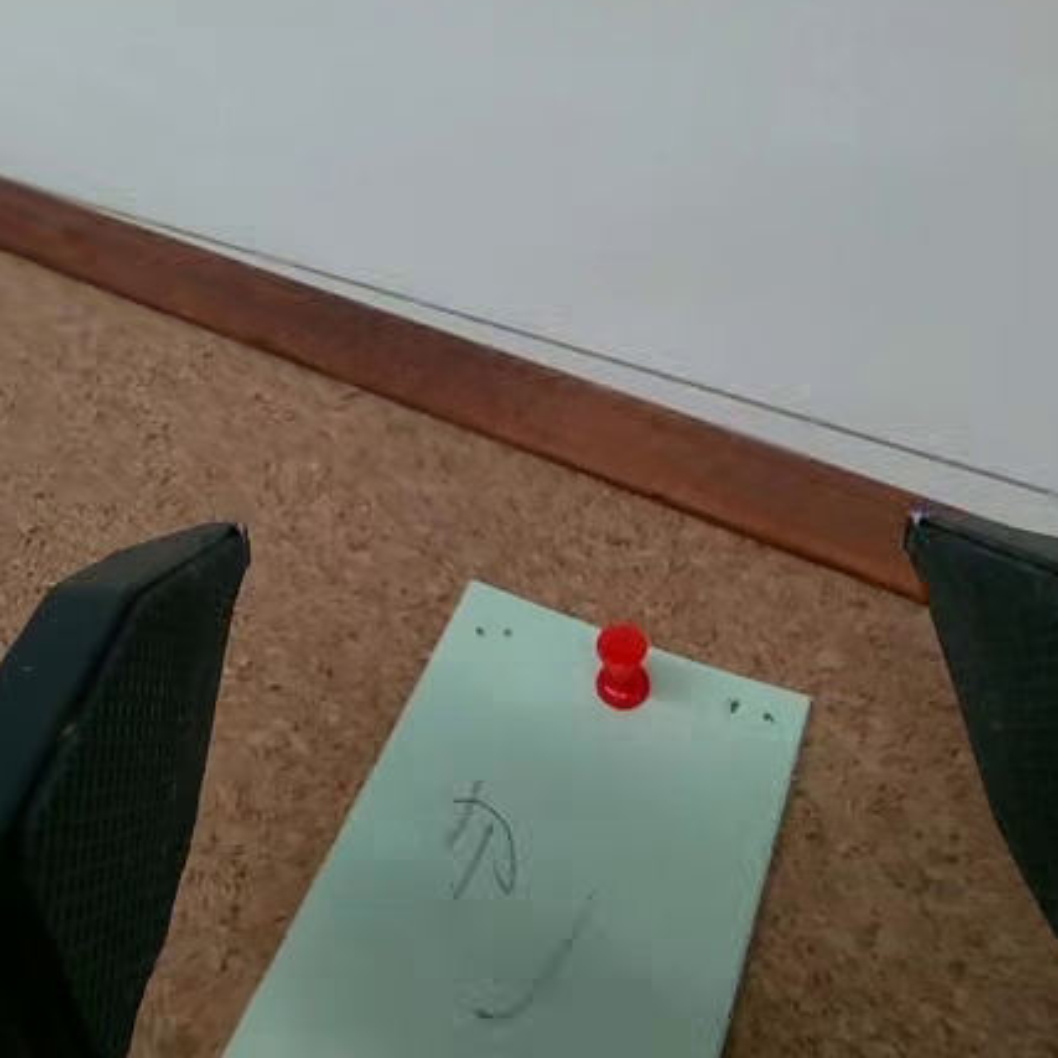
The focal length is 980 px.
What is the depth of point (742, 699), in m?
0.134
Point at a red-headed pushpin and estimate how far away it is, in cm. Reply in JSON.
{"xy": [620, 667], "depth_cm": 13.3}
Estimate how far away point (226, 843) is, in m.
0.124
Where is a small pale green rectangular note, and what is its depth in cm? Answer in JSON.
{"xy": [553, 861], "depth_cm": 12.1}
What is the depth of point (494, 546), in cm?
15.2
